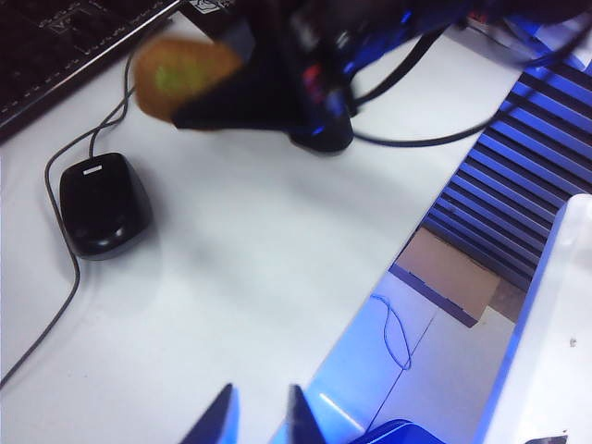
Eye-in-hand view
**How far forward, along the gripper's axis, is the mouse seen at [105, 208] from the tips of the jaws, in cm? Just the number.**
19.8

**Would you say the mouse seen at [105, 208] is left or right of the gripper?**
left

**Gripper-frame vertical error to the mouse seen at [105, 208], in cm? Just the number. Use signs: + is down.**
5.5

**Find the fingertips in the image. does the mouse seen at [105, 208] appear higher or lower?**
higher

